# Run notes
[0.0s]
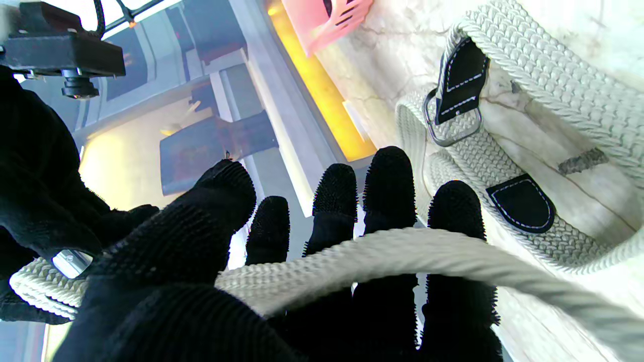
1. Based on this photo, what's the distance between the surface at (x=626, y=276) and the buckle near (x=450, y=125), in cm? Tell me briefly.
They're about 13.3 centimeters apart.
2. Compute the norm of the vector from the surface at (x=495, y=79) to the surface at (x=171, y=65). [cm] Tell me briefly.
Roughly 83.8 centimeters in a straight line.
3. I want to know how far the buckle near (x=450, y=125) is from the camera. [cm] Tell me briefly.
20.3 centimeters or so.
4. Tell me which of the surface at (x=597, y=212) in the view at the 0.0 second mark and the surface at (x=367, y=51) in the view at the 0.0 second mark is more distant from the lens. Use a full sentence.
The surface at (x=367, y=51) in the view at the 0.0 second mark is the more distant one.
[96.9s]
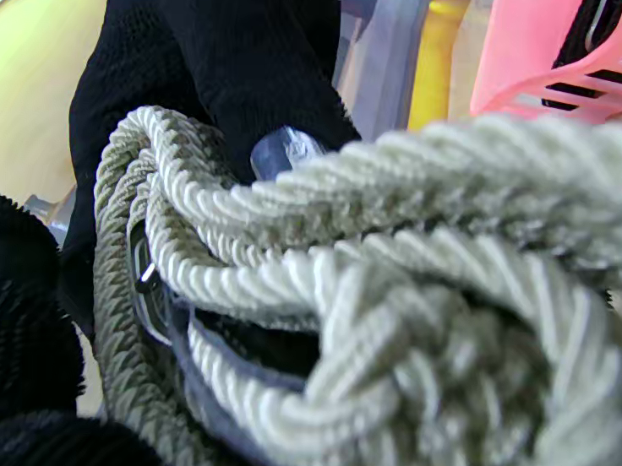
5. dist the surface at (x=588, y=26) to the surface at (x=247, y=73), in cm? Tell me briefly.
Approximately 27.4 centimeters.
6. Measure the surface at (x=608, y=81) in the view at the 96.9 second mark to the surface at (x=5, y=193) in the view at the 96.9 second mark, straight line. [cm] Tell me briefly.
Close to 50.9 centimeters.
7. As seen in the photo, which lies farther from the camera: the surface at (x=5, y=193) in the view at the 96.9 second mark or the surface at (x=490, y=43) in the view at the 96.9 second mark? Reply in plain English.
Farther: the surface at (x=5, y=193) in the view at the 96.9 second mark
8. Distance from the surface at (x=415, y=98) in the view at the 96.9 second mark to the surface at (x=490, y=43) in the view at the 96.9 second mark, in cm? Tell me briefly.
About 38.5 centimeters.
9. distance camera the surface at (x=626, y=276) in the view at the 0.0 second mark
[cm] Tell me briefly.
It's 15.1 centimeters away.
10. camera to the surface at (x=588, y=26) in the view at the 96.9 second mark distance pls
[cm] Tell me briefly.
About 27.0 centimeters.
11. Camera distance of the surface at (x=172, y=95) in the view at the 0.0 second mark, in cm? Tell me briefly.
Around 70.6 centimeters.
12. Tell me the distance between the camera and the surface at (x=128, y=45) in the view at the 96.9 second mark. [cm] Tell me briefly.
It's roughly 12.0 centimeters from the lens.
